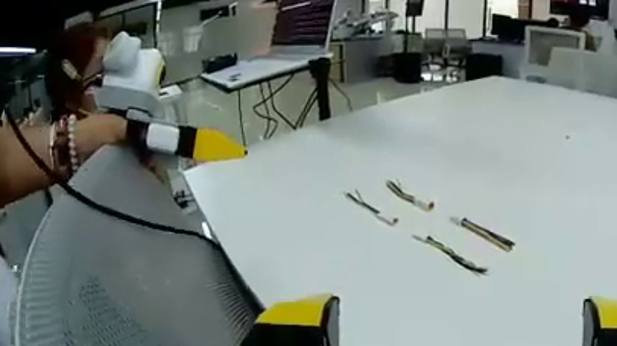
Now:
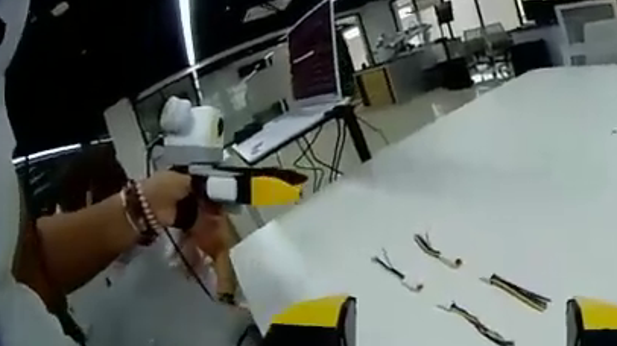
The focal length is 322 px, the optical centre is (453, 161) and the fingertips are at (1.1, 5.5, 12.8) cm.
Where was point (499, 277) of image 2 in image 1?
[470, 221]
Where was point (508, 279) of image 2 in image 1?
[478, 224]
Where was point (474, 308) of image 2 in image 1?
[448, 242]
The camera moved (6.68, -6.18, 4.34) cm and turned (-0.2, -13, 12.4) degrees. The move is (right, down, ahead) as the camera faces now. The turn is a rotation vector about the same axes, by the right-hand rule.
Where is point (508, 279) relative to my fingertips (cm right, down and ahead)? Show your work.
In image 1: (478, 224)
Lens distortion: too large to triangulate
Depth ≈ 30.1 cm
Right of the camera ≈ 5.4 cm
Down from the camera ≈ 11.8 cm
Offset = (right, down, depth) − fingertips = (5.4, 11.8, 30.1) − (1.1, 5.5, 12.8) = (4.3, 6.3, 17.3) cm
Would the fingertips close on that exact spot? no
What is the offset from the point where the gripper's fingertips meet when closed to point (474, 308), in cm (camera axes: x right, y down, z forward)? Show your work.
In image 1: (448, 242)
Lens distortion: too large to triangulate
Depth ≈ 27.8 cm
Right of the camera ≈ 2.0 cm
Down from the camera ≈ 13.8 cm
Offset = (right, down, depth) − fingertips = (2.0, 13.8, 27.8) − (1.1, 5.5, 12.8) = (0.9, 8.3, 15.0) cm
Would the fingertips close on that exact spot? no
